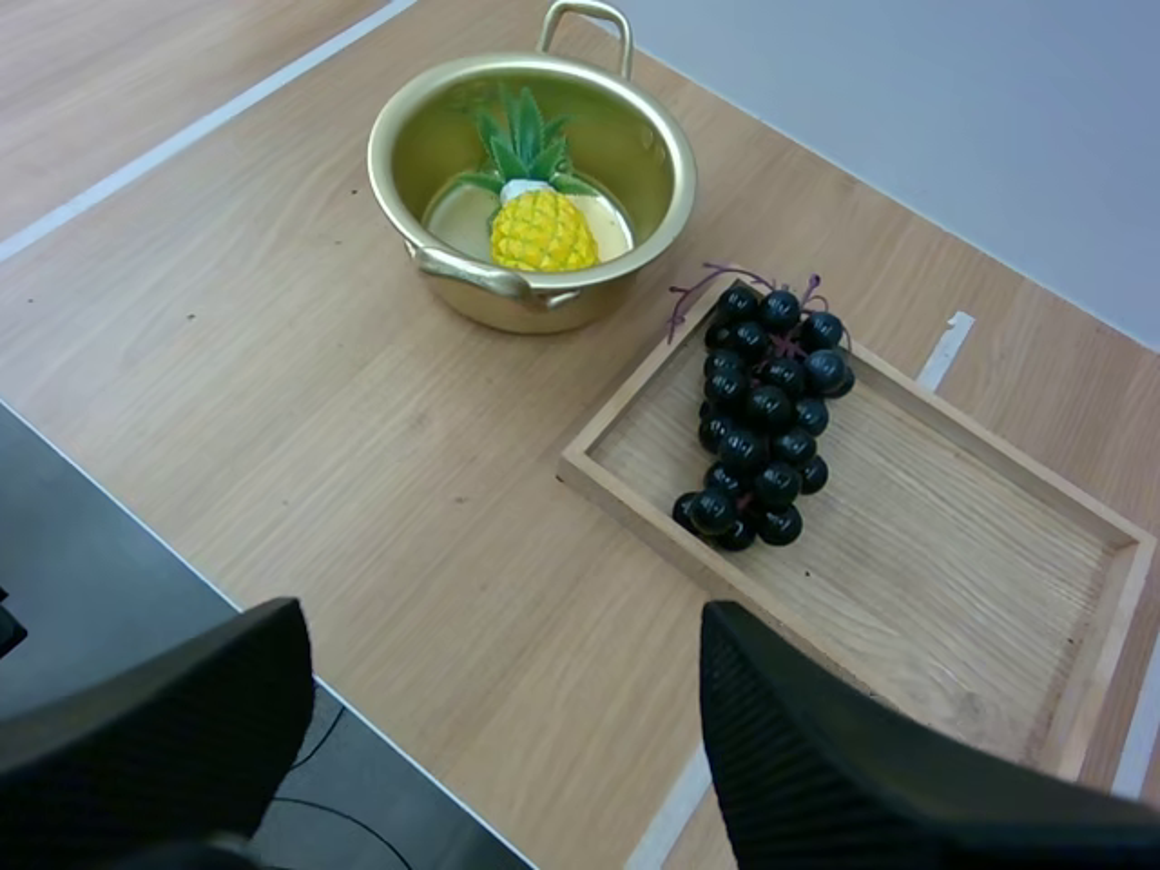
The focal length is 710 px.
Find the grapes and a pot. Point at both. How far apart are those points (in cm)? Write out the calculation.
Grapes: at (765, 408), depth ~ 31.6 cm
Pot: at (564, 305), depth ~ 34.0 cm
Offset across the image ~ 10.4 cm
Depth offset = 34.0 - 31.6 = 2.4 cm
Distance = sqrt(offset across the image**2 + depth offset**2) = sqrt(10.4**2 + 2.4**2) = 10.7 cm
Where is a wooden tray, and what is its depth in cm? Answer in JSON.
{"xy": [943, 564], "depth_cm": 34.9}
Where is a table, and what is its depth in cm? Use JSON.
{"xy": [274, 401], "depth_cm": 35.6}
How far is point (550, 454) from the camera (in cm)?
36.1
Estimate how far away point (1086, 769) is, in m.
0.320
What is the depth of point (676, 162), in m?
0.364
